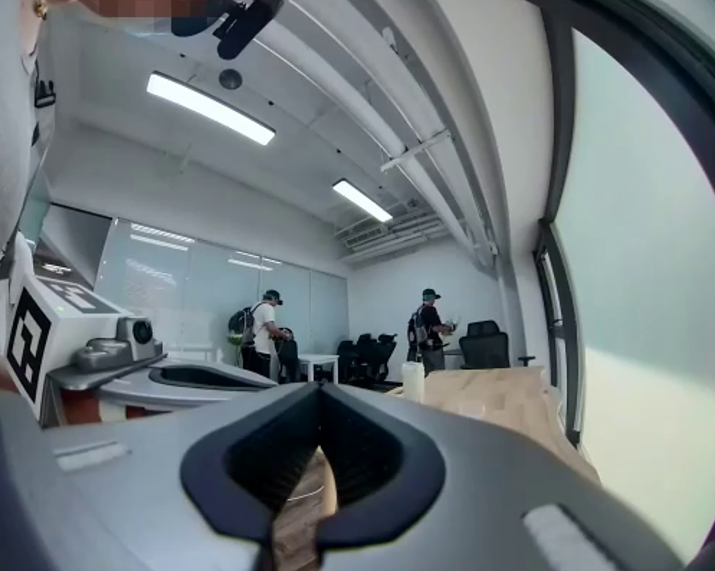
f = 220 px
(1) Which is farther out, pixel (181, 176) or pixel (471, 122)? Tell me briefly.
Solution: Pixel (181, 176), I'd say.
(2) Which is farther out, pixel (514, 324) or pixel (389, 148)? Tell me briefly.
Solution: Pixel (514, 324), I'd say.
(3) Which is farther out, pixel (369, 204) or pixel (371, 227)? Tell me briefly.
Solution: Pixel (371, 227), I'd say.
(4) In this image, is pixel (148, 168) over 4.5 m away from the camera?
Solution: No
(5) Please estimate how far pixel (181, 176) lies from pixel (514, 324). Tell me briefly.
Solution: They're about 5.28 m apart.
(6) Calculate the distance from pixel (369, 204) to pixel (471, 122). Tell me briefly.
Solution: Roughly 2.12 m in a straight line.
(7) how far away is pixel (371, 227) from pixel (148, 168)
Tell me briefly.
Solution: Approximately 3.89 m.
